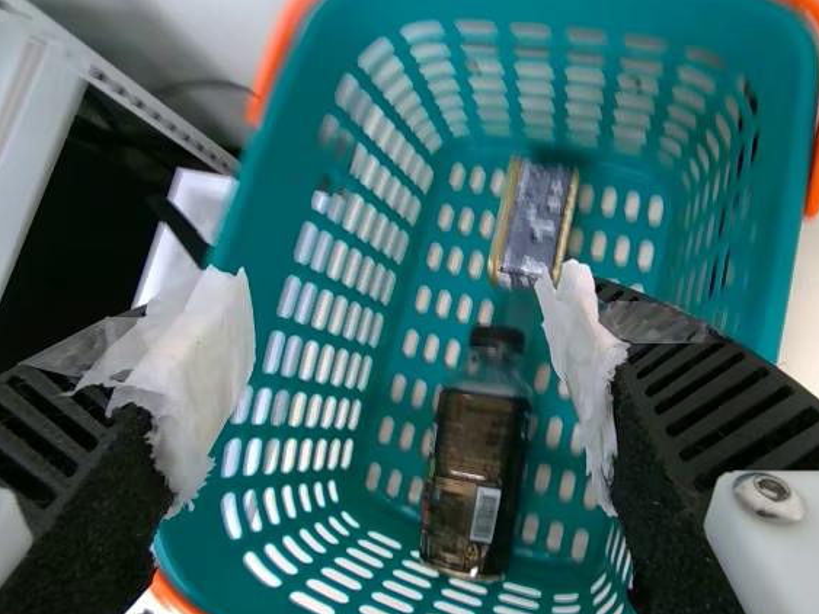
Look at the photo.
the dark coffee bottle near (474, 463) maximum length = 6.5 in
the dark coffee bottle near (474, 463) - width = 2.3 in
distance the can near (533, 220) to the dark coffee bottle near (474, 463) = 7.0 in
